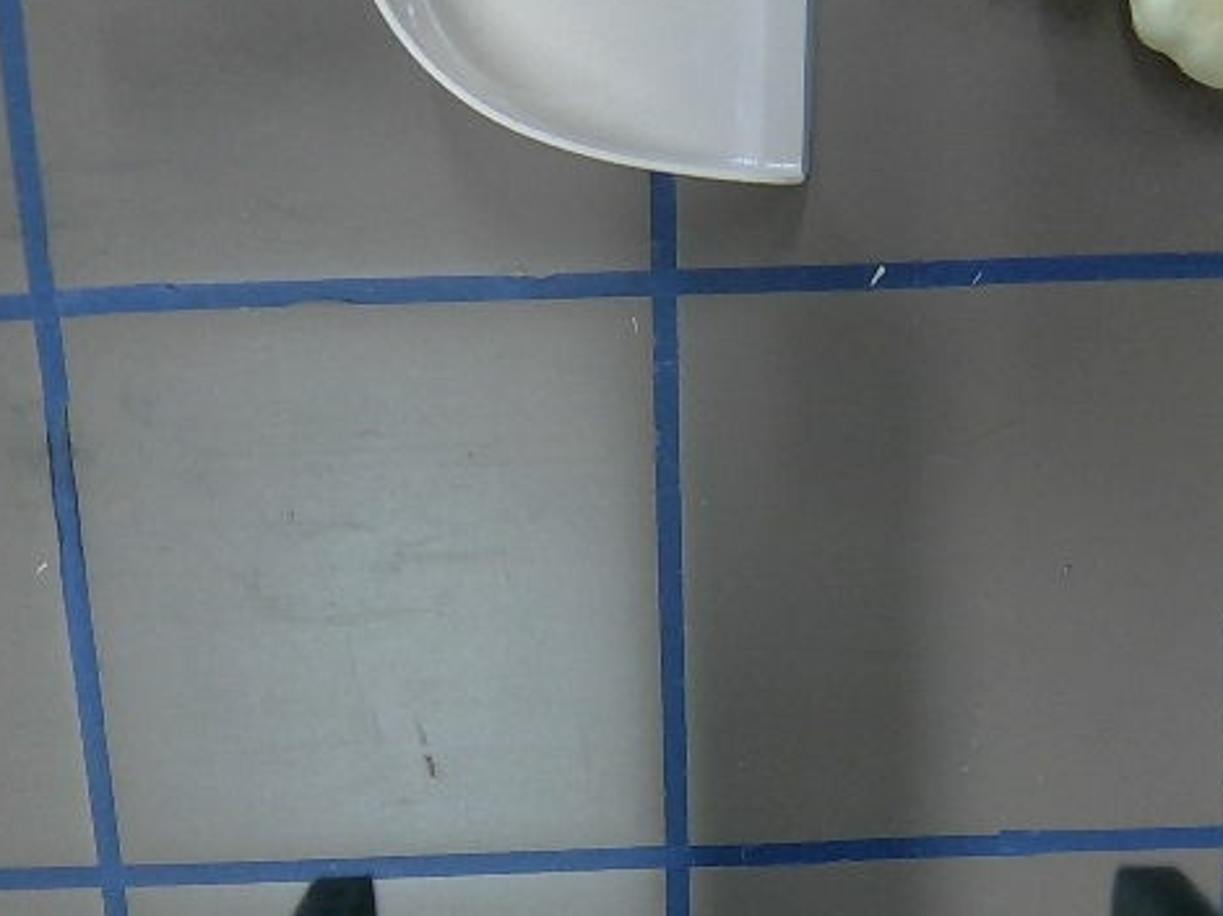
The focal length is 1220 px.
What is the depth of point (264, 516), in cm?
48.5
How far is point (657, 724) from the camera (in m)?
0.50
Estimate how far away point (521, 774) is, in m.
0.51
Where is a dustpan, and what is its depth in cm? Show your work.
Pixel: (644, 66)
Edges: (433, 74), (807, 74)
Apparent span = 807 - 433 = 374 px
Physical span ≈ 13.8 cm
Depth = focal length · physical span / apparent span = 1220 · 13.8 / 374 = 45.0 cm
